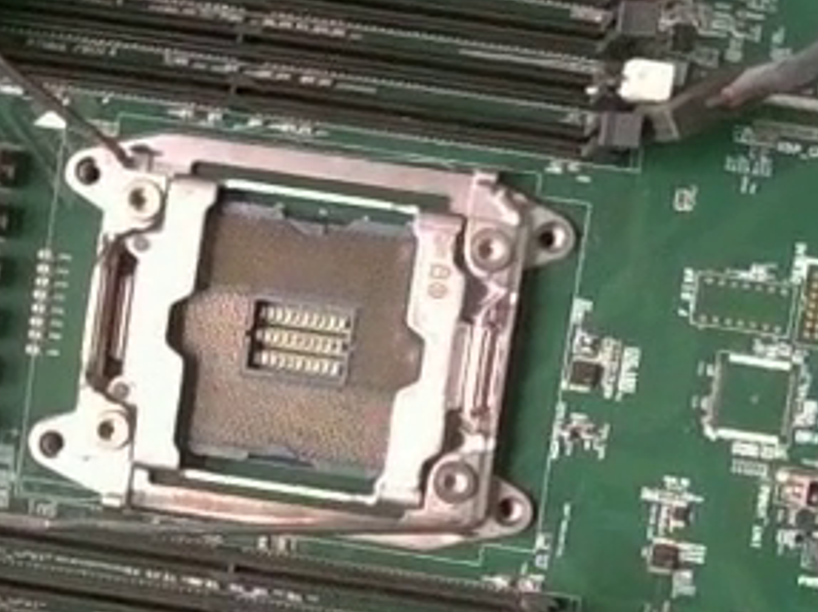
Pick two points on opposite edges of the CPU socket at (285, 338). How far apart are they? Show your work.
Actual size ≈ 8.3 cm
Edge pixels: (90, 310), (507, 370)
Apparent size = √((507 − 90)² + (370 − 310)²) = 421 px
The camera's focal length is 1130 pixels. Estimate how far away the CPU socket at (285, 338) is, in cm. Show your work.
Depth = focal length × actual size / apparent size = 1130 × 8.3 / 421 = 22.3 cm
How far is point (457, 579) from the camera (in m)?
0.23
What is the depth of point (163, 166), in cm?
22.5
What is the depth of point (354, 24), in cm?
22.3
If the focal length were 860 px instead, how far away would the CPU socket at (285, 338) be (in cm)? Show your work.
Depth = focal length × actual size / apparent size = 860 × 8.3 / 421 = 17.0 cm
